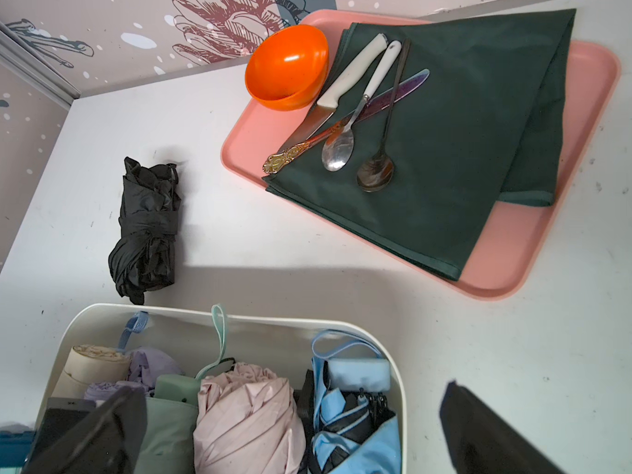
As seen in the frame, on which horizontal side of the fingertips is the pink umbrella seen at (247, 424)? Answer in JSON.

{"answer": "left"}

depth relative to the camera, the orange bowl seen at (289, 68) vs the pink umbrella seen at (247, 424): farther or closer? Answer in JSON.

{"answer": "farther"}

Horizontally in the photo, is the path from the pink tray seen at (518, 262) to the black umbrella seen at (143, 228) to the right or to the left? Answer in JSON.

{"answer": "left"}

